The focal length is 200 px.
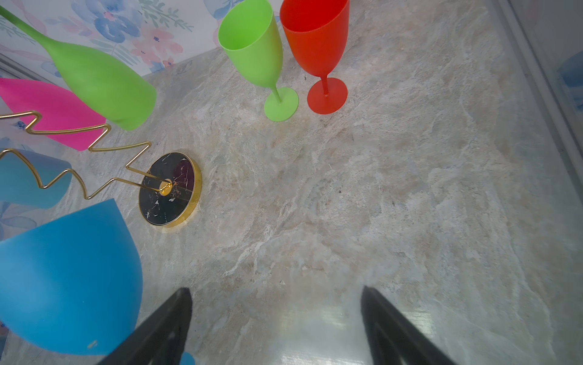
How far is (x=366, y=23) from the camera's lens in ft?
1.34

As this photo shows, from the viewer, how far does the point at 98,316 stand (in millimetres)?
147

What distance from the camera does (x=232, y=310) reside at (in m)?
0.34

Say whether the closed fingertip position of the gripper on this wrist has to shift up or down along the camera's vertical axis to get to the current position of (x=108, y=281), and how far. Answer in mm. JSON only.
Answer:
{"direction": "down", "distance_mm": 19}

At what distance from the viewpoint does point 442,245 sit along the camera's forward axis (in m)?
0.28

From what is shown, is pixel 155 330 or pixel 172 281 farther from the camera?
pixel 172 281

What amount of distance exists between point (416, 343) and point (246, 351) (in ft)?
1.12

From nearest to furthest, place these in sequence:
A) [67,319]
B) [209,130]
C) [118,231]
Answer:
[67,319], [118,231], [209,130]

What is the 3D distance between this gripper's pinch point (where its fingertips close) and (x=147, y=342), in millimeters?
50

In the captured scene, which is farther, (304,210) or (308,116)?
(308,116)

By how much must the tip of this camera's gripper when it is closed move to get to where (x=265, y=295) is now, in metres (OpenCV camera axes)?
(-0.015, 0.121, 0.239)

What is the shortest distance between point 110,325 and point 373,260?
302 mm

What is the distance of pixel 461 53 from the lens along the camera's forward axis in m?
0.33

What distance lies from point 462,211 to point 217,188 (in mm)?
401

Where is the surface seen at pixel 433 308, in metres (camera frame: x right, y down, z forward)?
(0.203, 0.151, 0.261)

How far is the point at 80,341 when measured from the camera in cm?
14.1

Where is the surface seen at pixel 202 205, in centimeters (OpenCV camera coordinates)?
(-15.0, 4.4, 42.1)

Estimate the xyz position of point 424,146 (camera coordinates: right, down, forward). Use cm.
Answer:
(23.0, -5.3, 31.4)

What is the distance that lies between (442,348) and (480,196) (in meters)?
0.19

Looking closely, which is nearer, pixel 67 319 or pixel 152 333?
pixel 152 333

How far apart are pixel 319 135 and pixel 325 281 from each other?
23.2cm

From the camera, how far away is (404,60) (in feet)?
1.19

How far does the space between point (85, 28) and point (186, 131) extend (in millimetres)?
361

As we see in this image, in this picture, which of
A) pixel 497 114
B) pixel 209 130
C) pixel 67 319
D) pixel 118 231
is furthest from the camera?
pixel 209 130

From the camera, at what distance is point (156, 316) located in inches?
2.98

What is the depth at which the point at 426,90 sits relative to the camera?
335mm

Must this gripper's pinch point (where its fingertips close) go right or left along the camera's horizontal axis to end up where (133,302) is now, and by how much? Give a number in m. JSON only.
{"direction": "left", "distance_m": 0.118}
